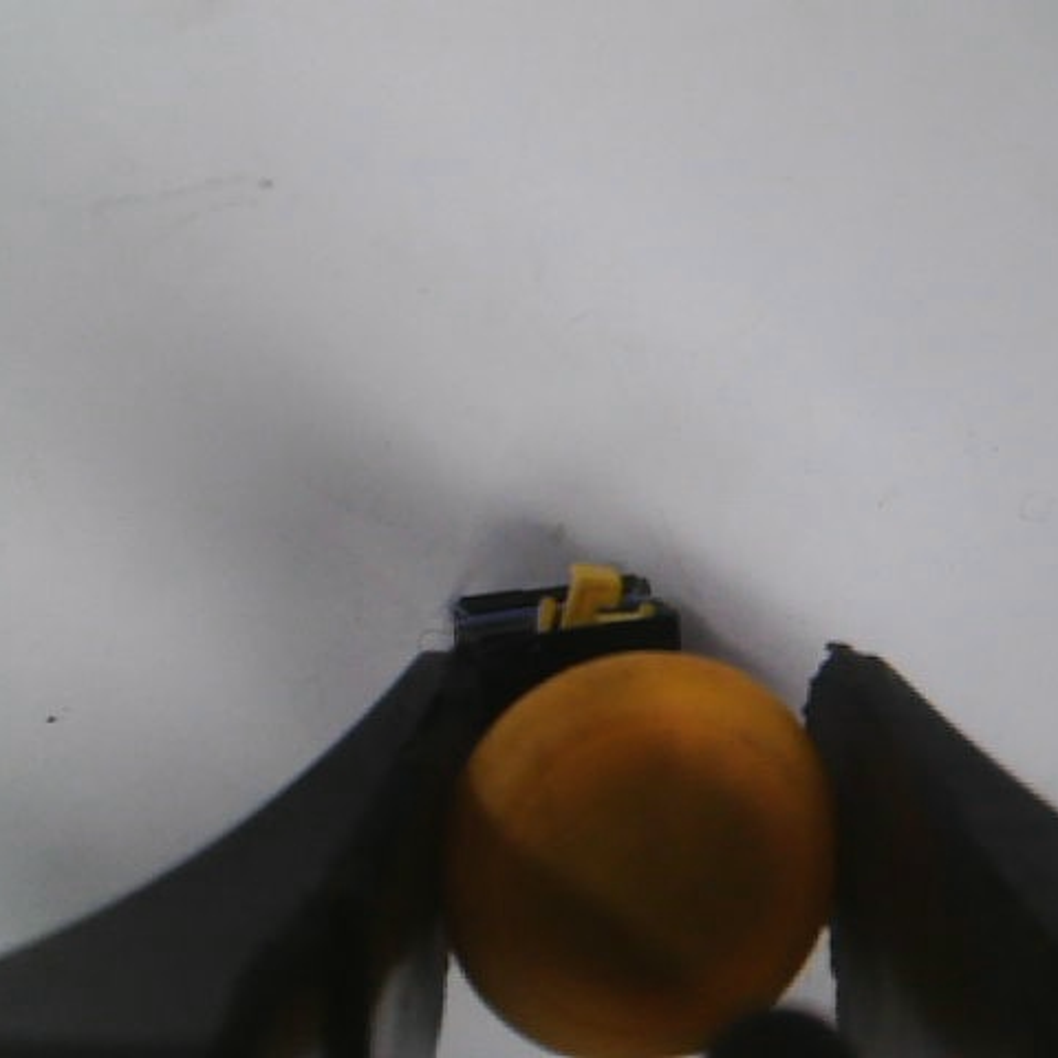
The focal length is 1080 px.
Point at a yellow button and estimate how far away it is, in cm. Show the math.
Pixel: (642, 849)
Edges: (448, 854), (832, 854)
Apparent span = 832 - 448 = 384 px
True span ≈ 3.7 cm
Distance = focal length · true span / apparent span = 1080 · 3.7 / 384 = 10.4 cm
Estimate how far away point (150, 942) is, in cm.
6.8
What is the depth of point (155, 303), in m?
0.161
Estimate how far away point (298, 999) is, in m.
0.068
